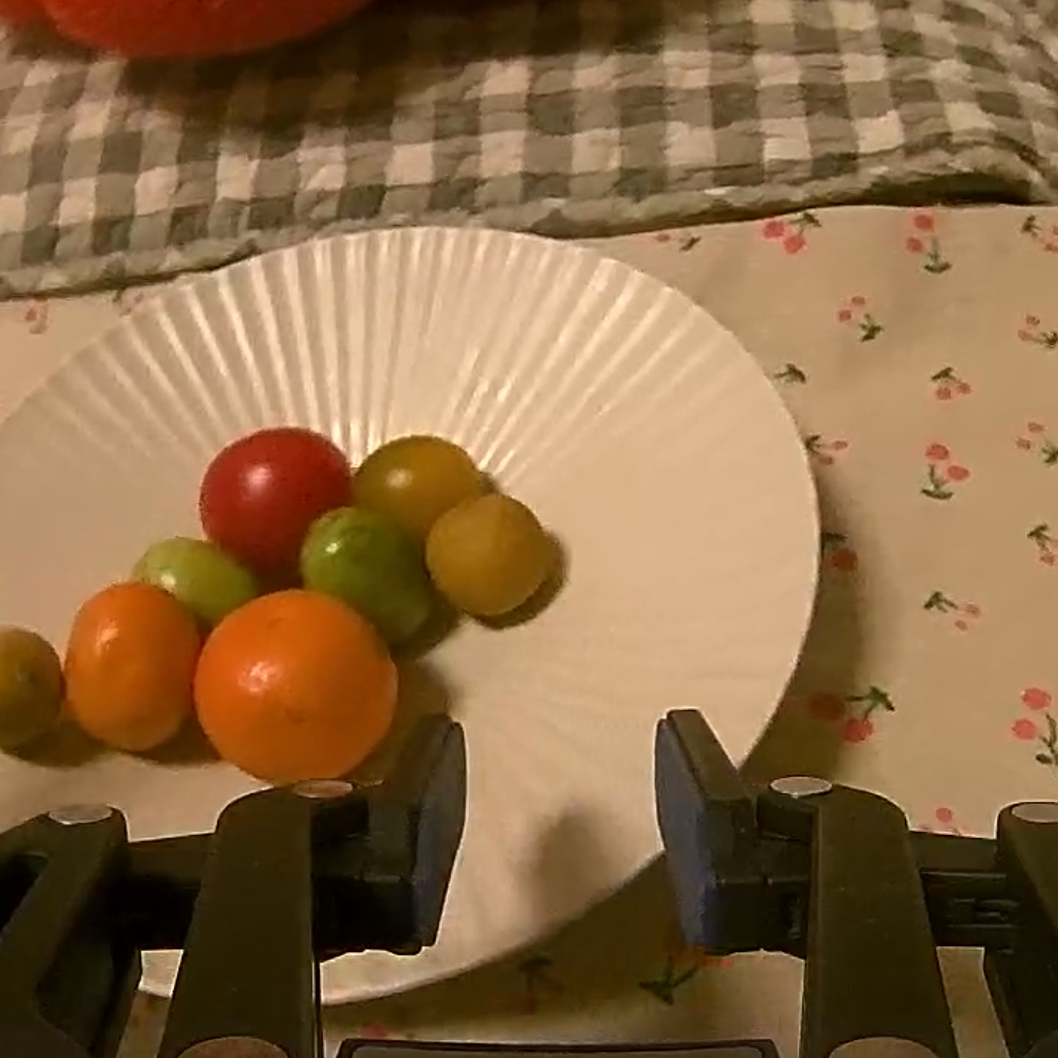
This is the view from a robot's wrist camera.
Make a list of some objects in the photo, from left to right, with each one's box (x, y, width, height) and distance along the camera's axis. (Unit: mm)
orange tomato: [64, 580, 137, 171], 213 mm
green tomato: [132, 537, 128, 92], 241 mm
orange tomato: [193, 589, 206, 195], 208 mm
red tomato: [199, 429, 152, 151], 254 mm
green tomato: [299, 507, 137, 142], 237 mm
green tomato: [353, 435, 134, 107], 256 mm

